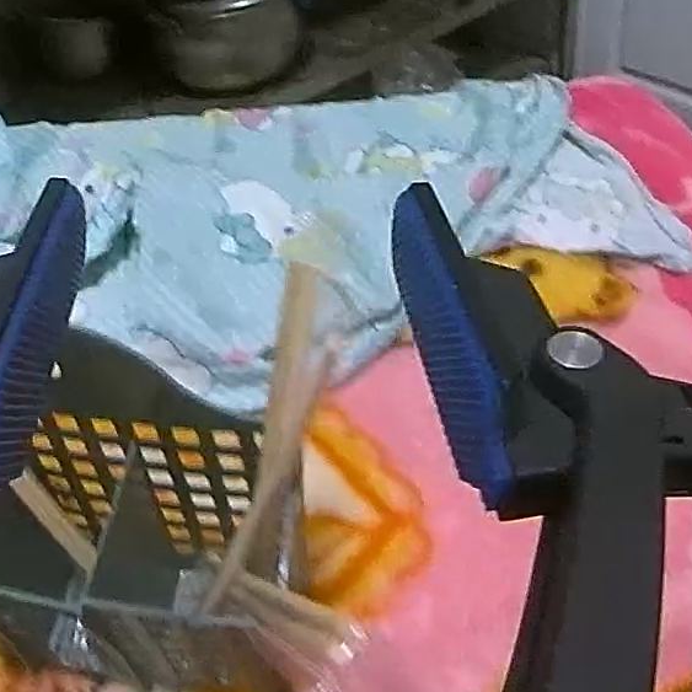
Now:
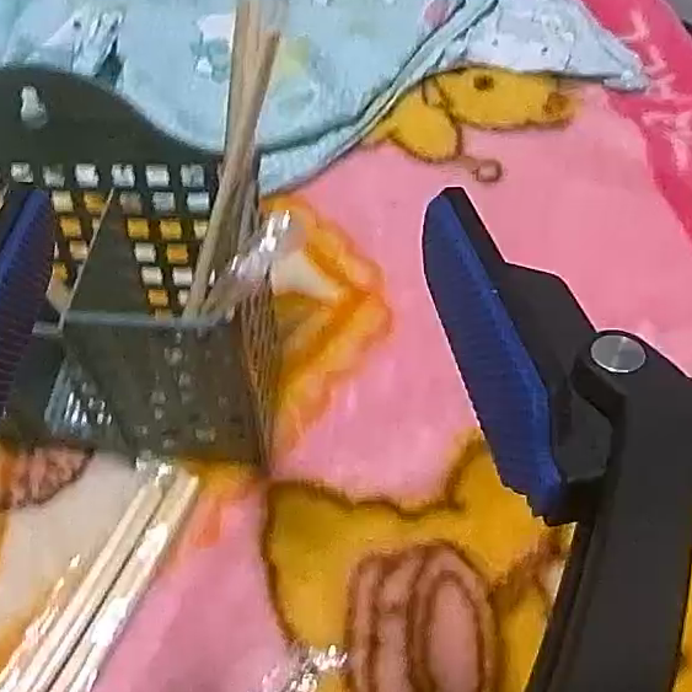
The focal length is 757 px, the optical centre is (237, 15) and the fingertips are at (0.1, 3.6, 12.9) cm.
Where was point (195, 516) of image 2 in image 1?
out of view
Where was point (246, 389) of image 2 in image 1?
[267, 651]
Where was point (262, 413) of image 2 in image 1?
[291, 668]
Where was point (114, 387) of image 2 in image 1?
[128, 645]
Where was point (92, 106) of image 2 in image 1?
[108, 359]
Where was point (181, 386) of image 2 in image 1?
[205, 653]
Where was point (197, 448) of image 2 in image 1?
[217, 687]
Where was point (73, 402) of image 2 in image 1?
[82, 643]
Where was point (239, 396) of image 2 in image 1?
[259, 660]
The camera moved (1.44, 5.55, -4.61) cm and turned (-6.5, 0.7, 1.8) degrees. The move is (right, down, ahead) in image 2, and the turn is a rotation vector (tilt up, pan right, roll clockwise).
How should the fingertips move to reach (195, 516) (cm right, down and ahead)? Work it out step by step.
In image 1: out of view, so can't triangulate
Depth by eye ≈ 26.0 cm
Right of the camera ≈ -1.7 cm
Down from the camera ≈ 20.5 cm
Offset = (right, down, depth) - fingertips = (-1.7, 20.5, 26.0) - (0.1, 3.6, 12.9) = (-1.8, 16.9, 13.1) cm
Between the fingers? no
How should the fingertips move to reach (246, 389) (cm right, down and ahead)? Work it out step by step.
In image 1: (267, 651)
Lens distortion: too large to triangulate
Depth by eye ≈ 24.8 cm
Right of the camera ≈ 0.3 cm
Down from the camera ≈ 13.4 cm
Offset = (right, down, depth) - fingertips = (0.3, 13.4, 24.8) - (0.1, 3.6, 12.9) = (0.2, 9.8, 11.9) cm
Between the fingers? no
